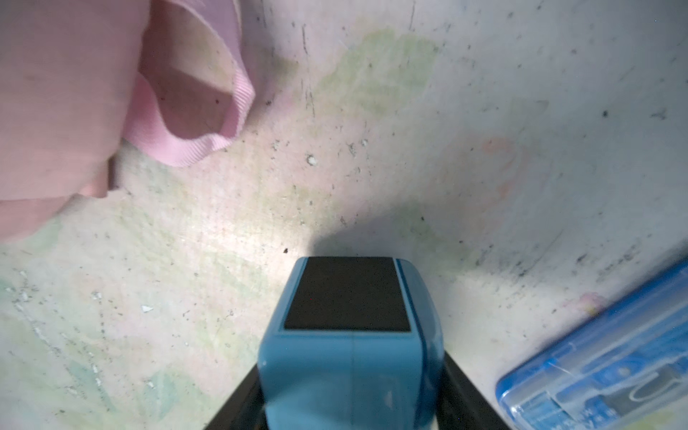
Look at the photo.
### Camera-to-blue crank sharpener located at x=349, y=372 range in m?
About 0.066 m

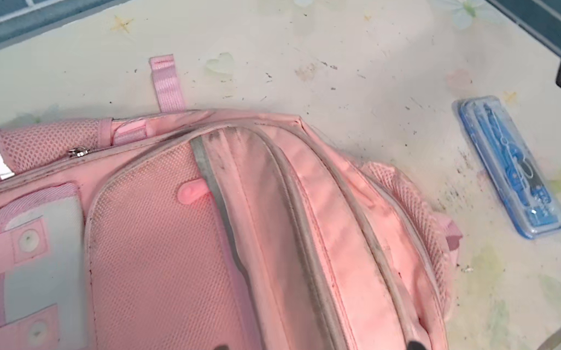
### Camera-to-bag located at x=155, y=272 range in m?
About 0.253 m

